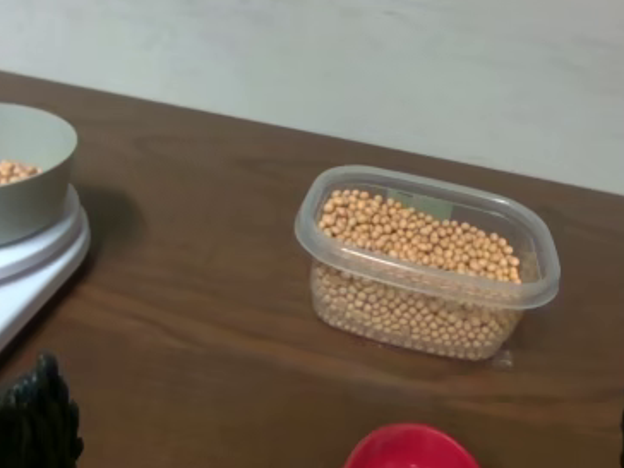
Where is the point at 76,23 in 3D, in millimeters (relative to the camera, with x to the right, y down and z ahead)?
(-253, -227, 602)

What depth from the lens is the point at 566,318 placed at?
15.87 inches

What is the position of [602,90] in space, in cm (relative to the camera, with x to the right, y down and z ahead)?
(29.8, -14.7, 54.9)

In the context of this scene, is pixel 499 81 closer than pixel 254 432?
No

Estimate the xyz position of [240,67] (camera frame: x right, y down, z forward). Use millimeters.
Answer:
(-76, -179, 598)

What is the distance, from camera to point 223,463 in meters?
0.277

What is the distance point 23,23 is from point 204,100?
21.2 cm

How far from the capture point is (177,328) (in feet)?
1.144

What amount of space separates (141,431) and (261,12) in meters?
0.428

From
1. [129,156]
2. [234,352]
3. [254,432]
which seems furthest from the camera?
[129,156]

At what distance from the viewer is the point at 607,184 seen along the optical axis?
1.972ft

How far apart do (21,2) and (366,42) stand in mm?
372

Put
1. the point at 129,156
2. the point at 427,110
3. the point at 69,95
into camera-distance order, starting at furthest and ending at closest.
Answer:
the point at 69,95, the point at 427,110, the point at 129,156

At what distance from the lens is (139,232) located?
1.412 ft

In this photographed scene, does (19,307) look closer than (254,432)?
No

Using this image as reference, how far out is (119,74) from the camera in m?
0.624

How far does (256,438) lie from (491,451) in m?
0.126

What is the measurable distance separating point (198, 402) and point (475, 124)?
1.398 ft

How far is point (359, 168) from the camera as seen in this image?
0.397 meters

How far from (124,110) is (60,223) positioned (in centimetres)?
29.8

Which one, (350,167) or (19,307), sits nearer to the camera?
(19,307)

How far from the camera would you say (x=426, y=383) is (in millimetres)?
333

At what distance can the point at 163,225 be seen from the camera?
0.440 meters
